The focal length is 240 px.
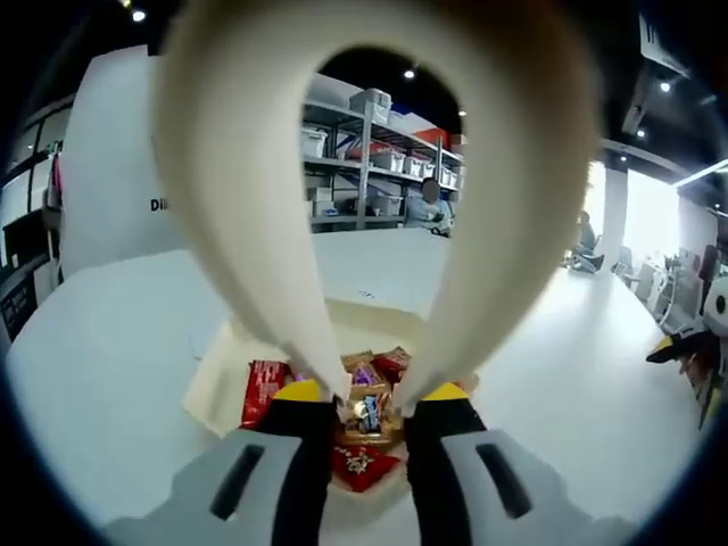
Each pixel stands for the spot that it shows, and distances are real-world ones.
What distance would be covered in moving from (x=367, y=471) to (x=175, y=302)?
1.178 feet

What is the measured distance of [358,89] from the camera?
2.55 metres

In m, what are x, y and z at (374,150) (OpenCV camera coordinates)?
(0.071, -1.646, 2.938)

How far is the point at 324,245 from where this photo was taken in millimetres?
722

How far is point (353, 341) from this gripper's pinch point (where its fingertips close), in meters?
0.11

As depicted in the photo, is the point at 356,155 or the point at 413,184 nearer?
the point at 356,155

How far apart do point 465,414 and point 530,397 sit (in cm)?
15.6

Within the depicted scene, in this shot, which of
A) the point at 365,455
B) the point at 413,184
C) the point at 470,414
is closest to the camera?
the point at 470,414

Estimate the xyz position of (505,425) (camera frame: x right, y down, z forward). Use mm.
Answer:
(104, 116, 134)

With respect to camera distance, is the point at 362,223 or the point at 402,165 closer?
the point at 362,223

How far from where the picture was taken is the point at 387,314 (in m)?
0.25

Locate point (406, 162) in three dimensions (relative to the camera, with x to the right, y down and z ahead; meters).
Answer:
(0.465, -1.392, 2.763)

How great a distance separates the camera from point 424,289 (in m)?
0.41

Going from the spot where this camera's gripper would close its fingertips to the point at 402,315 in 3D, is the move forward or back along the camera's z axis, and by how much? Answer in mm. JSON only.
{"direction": "forward", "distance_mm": 117}

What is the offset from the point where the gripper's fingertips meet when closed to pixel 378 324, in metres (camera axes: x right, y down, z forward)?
(0.012, 0.003, 0.123)

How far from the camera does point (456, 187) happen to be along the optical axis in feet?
12.56

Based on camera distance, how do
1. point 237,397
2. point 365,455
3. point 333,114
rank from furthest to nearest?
point 333,114
point 237,397
point 365,455

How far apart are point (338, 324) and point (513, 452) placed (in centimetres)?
22.0

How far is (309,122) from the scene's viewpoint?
227.9 centimetres

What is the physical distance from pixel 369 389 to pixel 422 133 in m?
4.43

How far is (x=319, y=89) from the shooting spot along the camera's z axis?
2200 millimetres

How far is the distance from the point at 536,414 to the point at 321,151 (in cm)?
225.2

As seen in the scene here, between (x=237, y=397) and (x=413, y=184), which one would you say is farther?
(x=413, y=184)

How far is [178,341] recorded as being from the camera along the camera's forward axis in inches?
7.71

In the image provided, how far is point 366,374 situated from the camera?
0.532 ft

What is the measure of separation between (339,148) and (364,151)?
2.189 feet

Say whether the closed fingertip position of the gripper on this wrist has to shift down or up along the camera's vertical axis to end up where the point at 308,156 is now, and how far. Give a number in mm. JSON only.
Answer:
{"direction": "up", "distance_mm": 1057}
